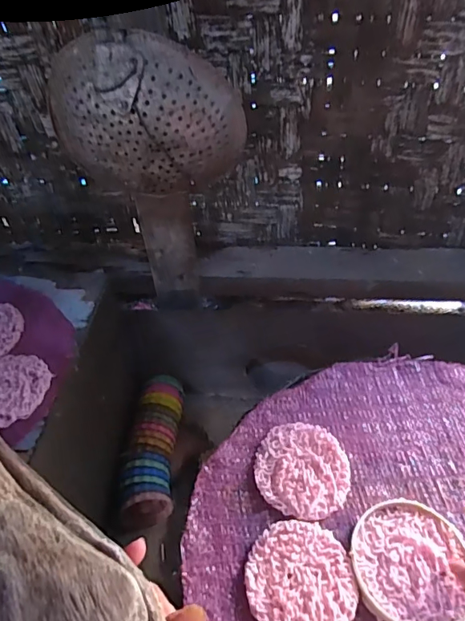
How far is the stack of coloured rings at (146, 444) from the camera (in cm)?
61.4
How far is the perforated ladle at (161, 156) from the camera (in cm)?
50.9
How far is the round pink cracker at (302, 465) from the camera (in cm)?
39.6
